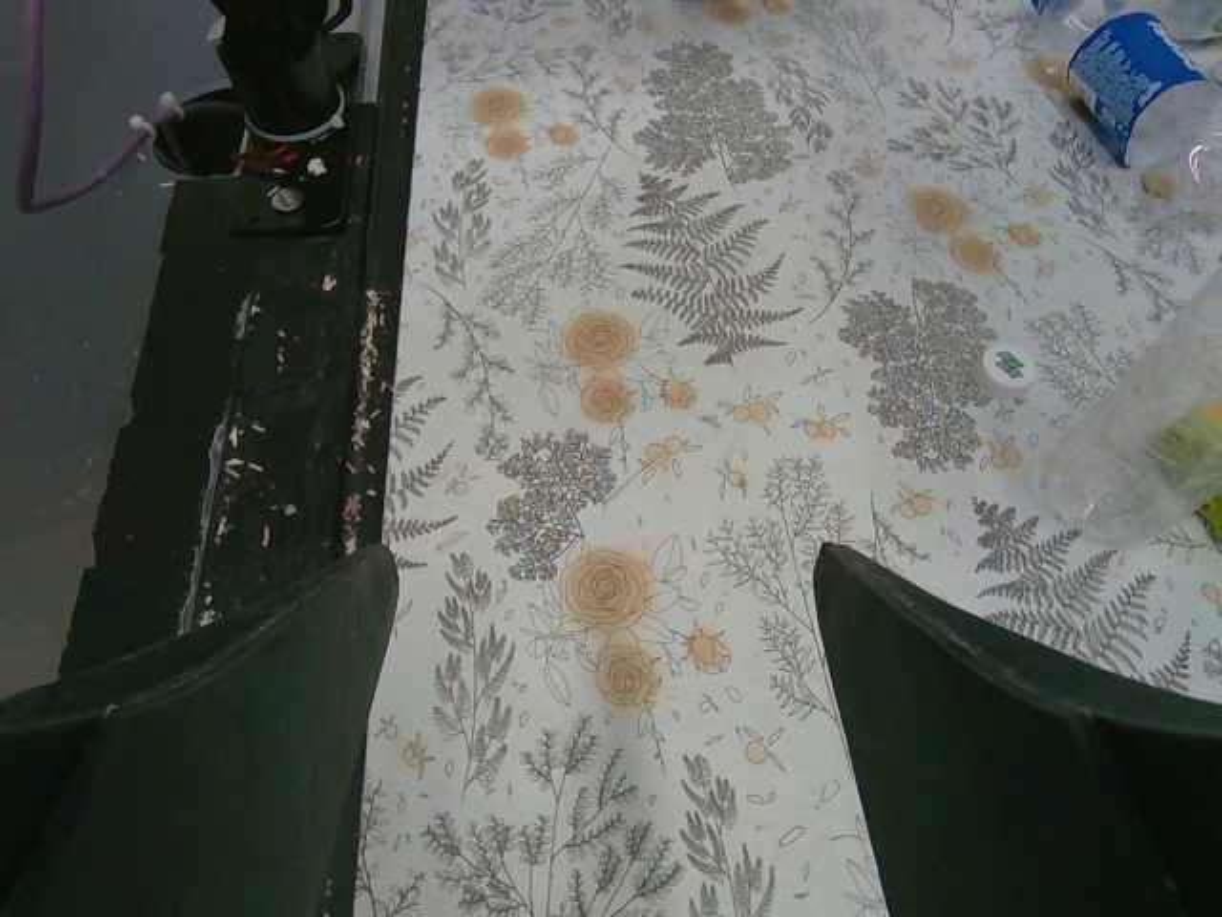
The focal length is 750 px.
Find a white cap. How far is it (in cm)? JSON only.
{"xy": [1003, 373], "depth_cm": 40.0}
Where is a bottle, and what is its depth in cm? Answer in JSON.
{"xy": [1135, 467], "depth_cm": 32.2}
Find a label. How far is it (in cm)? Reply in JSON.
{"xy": [1127, 62], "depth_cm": 46.4}
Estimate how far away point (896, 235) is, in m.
0.46
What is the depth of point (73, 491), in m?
0.38
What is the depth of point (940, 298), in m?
0.44
